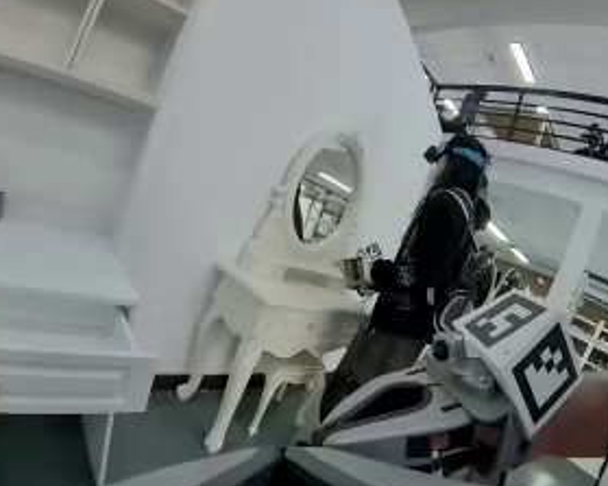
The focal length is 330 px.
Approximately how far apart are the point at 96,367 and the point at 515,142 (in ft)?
14.112

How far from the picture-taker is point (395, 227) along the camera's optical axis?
7.353 feet

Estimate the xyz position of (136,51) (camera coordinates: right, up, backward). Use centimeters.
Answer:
(-57.2, 69.0, -101.0)

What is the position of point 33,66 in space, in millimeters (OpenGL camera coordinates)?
(-735, 520, -709)

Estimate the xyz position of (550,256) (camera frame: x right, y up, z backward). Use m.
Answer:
(3.237, -0.094, -3.822)

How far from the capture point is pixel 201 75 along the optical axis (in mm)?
1162

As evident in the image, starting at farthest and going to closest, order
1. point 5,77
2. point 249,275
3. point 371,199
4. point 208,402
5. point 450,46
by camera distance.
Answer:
point 450,46 > point 371,199 > point 208,402 > point 249,275 > point 5,77

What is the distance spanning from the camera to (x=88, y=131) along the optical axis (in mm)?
989

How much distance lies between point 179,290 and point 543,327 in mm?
1397

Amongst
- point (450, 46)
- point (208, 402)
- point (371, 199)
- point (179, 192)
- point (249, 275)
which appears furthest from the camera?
point (450, 46)

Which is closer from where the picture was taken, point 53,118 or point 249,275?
point 53,118

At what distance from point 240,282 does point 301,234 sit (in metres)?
0.520

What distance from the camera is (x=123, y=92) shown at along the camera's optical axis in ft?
2.764

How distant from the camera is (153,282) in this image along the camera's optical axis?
128.5cm

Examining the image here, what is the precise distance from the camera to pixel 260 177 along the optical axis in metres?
1.472

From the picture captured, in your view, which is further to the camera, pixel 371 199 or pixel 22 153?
pixel 371 199

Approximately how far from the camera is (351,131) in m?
1.691

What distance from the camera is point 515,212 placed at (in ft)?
13.621

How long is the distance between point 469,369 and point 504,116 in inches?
185.04

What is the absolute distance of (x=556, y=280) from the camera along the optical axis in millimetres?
3126

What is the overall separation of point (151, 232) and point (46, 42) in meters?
0.773

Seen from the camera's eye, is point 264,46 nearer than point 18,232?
No

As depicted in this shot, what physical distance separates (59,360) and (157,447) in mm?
1022
